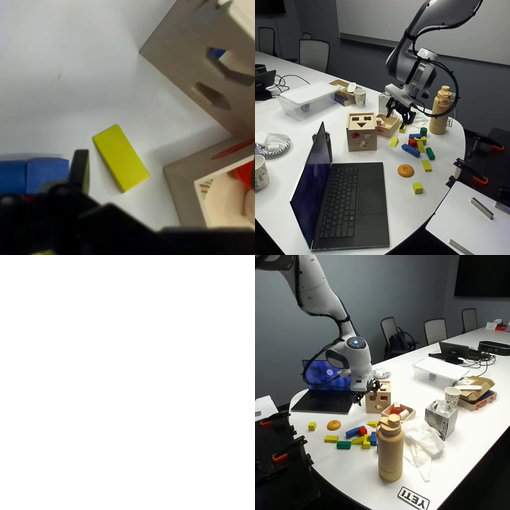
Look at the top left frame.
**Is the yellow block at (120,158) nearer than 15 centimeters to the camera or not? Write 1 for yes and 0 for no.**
0

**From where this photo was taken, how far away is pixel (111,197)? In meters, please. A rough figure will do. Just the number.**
0.30

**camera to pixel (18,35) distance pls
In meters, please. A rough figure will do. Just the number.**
0.26

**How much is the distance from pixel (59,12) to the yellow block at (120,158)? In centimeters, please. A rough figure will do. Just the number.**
14

